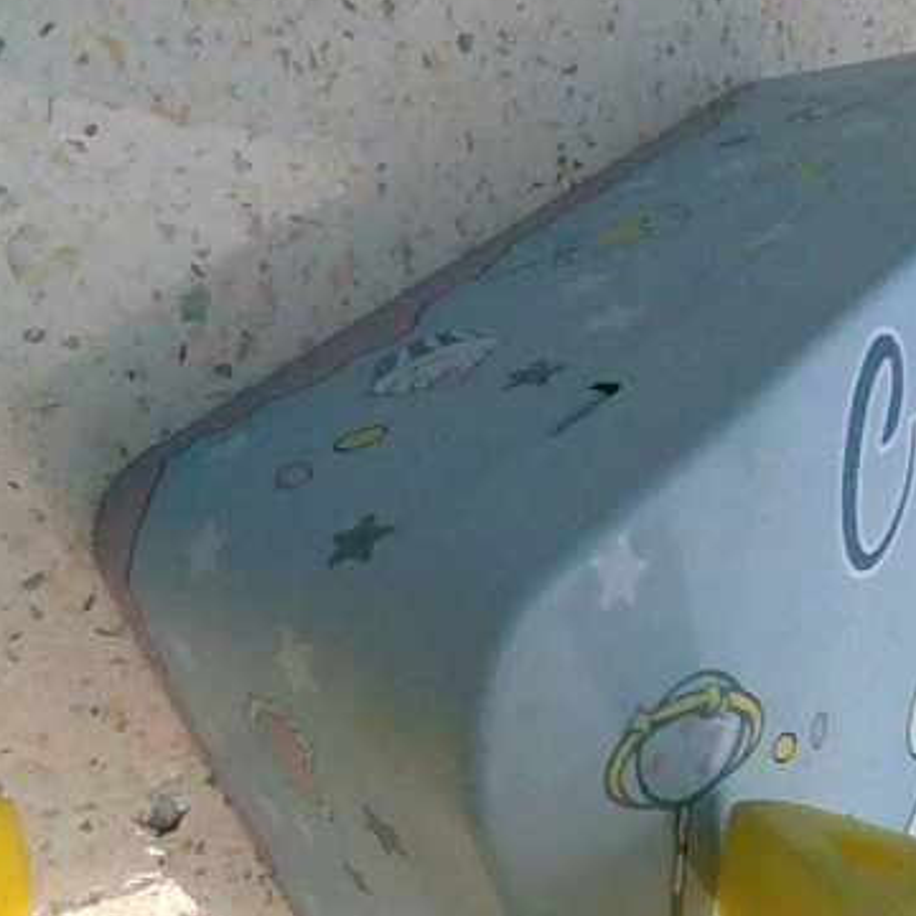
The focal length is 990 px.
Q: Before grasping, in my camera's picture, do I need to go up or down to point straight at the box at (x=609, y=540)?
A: up
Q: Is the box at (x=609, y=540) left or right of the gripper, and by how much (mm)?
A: right by 18 millimetres
